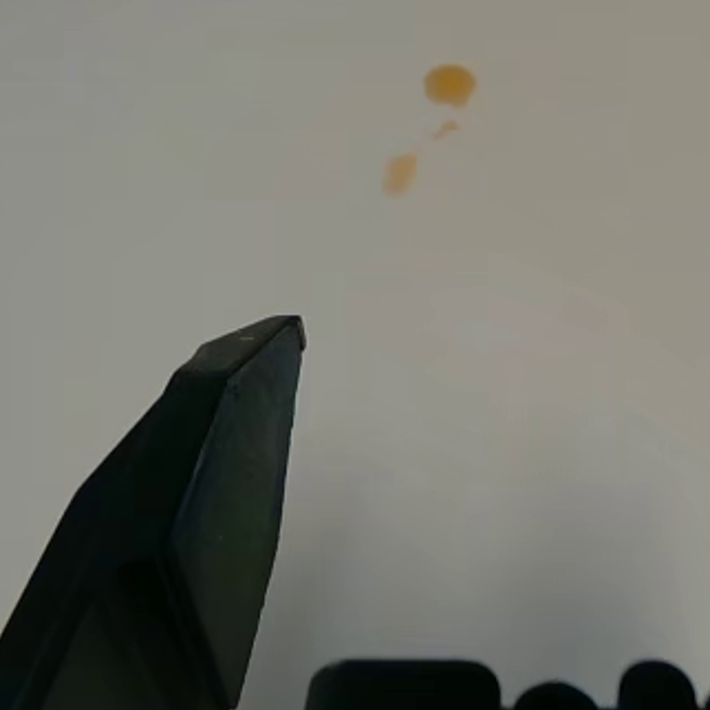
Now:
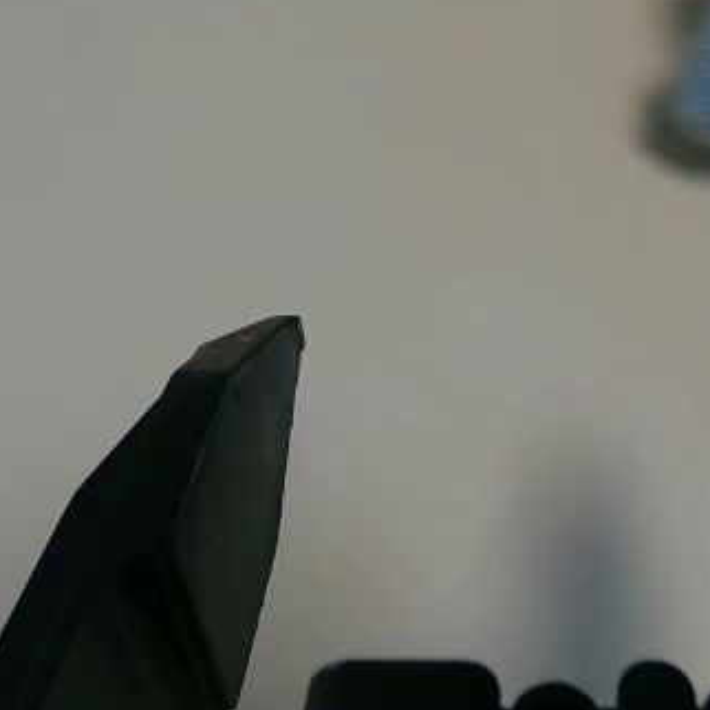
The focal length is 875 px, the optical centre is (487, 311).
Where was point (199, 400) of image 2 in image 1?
on the gripper
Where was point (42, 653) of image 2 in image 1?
on the gripper
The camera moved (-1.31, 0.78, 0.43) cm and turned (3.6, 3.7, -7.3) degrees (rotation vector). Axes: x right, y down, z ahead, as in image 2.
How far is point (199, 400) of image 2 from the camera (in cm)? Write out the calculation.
Same point in image 1: it moves with the camera, so can't triangulate
Estimated depth ≈ 9.5 cm
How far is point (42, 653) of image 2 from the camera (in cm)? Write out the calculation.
Same point in image 1: it moves with the camera, so can't triangulate
Estimated depth ≈ 6.8 cm
